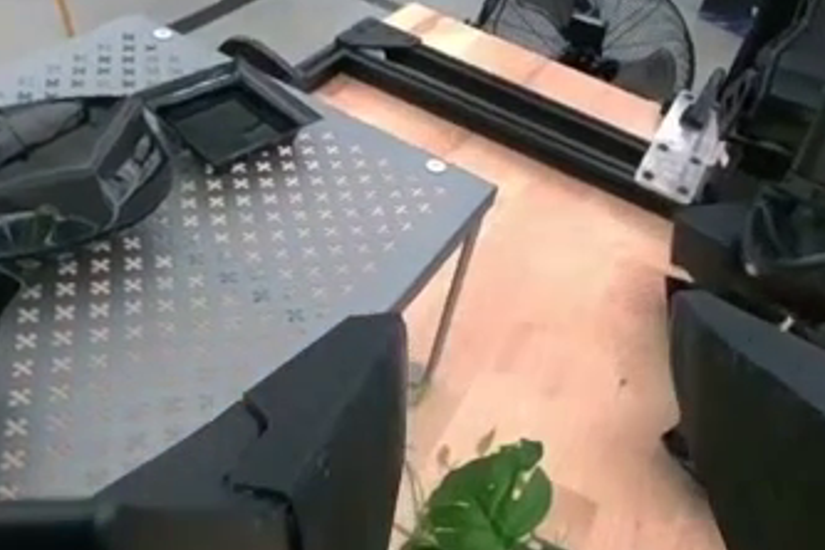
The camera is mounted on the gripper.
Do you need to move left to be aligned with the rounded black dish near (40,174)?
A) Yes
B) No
A
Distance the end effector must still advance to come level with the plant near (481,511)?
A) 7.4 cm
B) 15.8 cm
B
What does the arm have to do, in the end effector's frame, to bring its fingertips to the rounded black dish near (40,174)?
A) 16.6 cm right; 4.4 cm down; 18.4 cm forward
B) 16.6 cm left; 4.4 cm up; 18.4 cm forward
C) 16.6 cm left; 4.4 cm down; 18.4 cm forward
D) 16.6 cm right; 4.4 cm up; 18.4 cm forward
C
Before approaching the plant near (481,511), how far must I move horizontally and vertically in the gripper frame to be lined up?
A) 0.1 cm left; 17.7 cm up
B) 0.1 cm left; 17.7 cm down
B
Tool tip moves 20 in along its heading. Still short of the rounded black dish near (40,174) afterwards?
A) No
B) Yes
A
